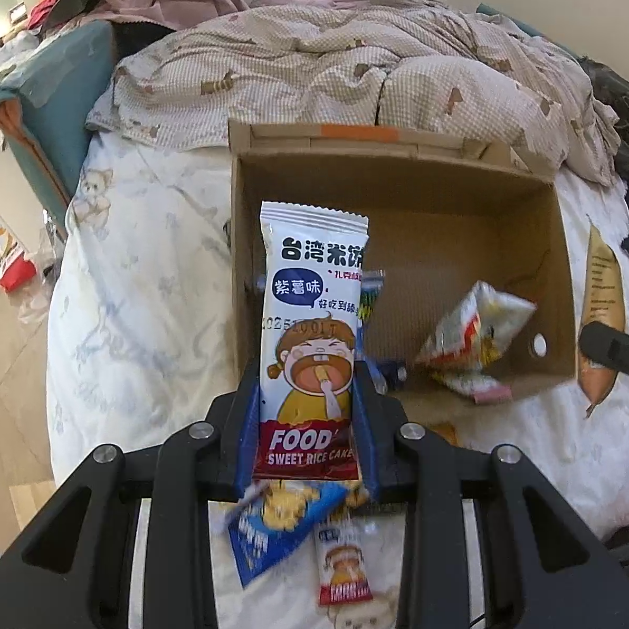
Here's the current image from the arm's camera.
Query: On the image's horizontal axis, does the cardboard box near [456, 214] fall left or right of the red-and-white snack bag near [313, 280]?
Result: right
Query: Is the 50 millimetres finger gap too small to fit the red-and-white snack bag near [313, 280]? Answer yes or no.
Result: no
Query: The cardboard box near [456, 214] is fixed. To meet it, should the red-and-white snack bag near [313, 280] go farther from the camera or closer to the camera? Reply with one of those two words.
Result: farther
